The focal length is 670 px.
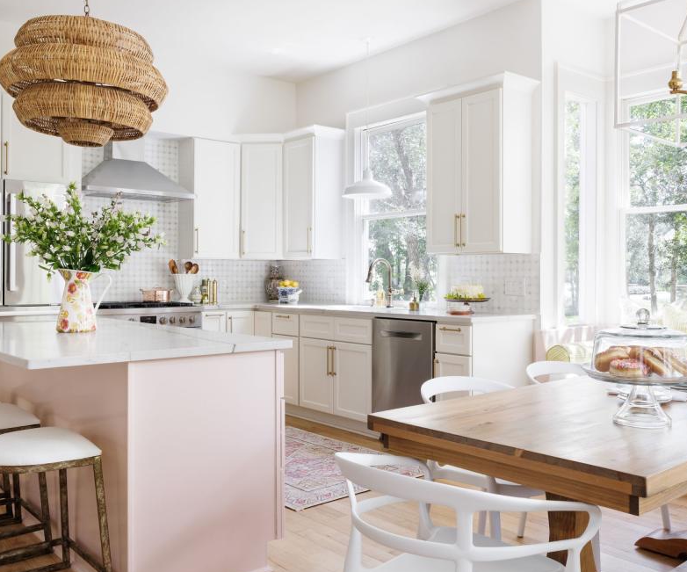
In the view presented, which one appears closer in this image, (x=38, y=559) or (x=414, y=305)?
(x=38, y=559)

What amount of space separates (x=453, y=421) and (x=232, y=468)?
1.03 meters

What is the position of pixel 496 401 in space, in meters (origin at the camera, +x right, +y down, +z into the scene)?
(0.51, 0.38, 2.25)

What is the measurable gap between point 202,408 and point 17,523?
1.33 meters

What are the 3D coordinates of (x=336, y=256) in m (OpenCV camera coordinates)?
(-0.06, -0.27, 5.96)

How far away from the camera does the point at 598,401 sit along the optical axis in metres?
2.25

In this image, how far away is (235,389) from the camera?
2573 millimetres

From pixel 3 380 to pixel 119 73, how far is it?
1985 millimetres

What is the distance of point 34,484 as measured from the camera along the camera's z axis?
3.16 metres

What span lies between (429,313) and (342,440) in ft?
3.62

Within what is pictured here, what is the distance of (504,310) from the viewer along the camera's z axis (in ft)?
15.4

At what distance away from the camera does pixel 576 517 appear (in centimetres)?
189

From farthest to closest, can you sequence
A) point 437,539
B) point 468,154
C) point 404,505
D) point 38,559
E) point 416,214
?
point 416,214, point 468,154, point 404,505, point 38,559, point 437,539

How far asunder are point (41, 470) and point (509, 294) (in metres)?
3.36

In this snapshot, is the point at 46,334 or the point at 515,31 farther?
the point at 515,31

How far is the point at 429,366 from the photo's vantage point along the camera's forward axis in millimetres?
4315

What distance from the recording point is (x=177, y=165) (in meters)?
6.03

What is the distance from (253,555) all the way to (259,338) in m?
0.84

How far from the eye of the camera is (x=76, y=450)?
223 cm

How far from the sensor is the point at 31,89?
2.33m

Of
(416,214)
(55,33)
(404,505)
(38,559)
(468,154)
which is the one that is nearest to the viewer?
(55,33)

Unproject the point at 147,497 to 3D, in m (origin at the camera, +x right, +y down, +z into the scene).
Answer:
(-0.68, 0.73, 2.34)

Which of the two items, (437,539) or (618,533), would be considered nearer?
(437,539)
